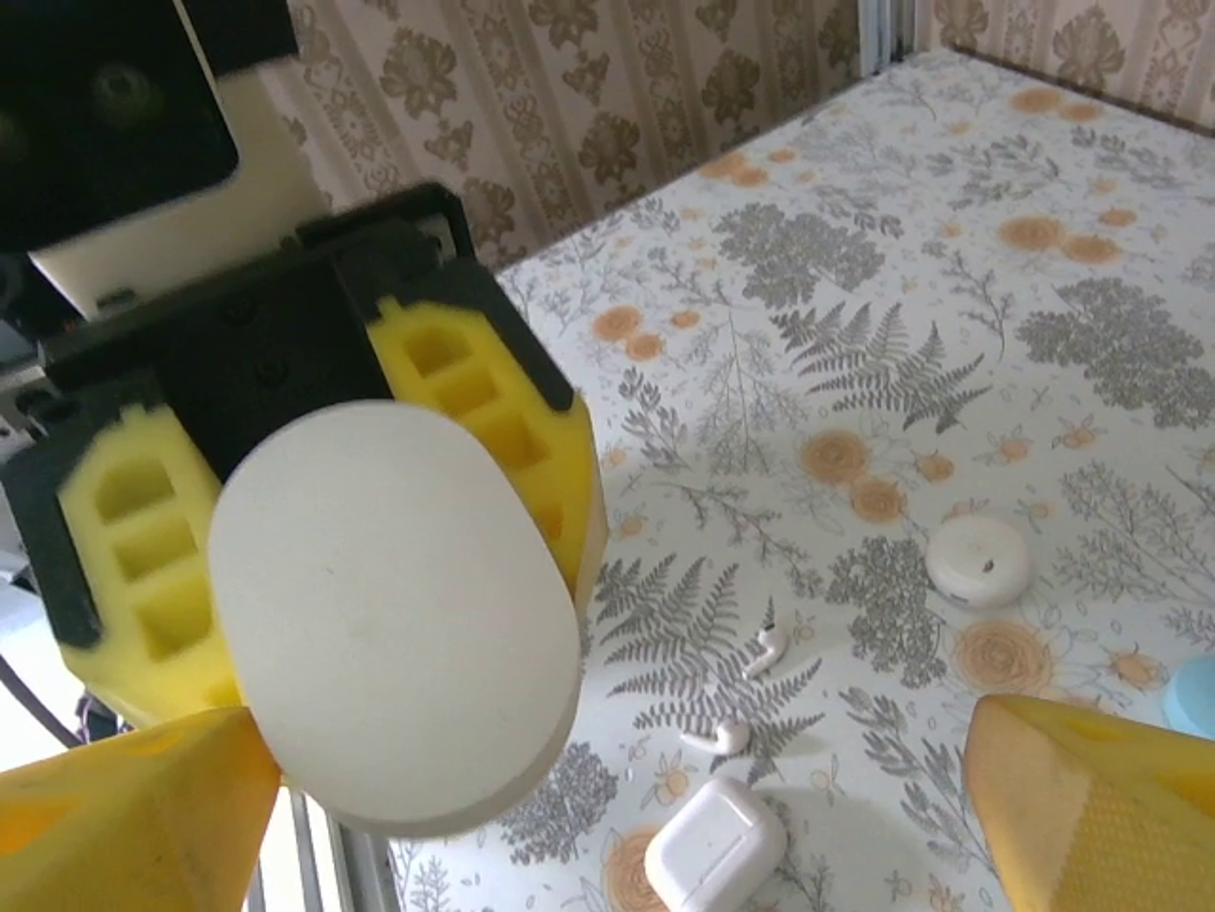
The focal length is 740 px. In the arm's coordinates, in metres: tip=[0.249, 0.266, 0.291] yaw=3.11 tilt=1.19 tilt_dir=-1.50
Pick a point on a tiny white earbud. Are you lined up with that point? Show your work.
Tiny white earbud: pixel (731, 736)
Going straight down, the gripper lands at: (622, 738)
Gap right in the picture: about -0.012 m (measured parallel to the ground, though from here the point appears right of the landing spot)
Gap up in the picture: about 0.101 m
Picture right, in the arm's axes = (cos(yaw), sin(yaw)) = (cos(3.11), sin(3.11)) = (-1.000, 0.032)
Picture up, in the arm's axes = (-sin(yaw), cos(yaw)) = (-0.032, -1.000)
Move = gap right * picture right + gap up * picture up = -0.012 * (-1.000, 0.032) + 0.101 * (-0.032, -1.000) = (0.009, -0.101) m
Goal = tip + move = (0.249, 0.266) + (0.009, -0.101) = (0.258, 0.165) m
Length of the move = sqrt(0.009^2 + (-0.101)^2) = 0.101 m
Lined up (within 0.02 m)? 0.101 >= 0.02, so no
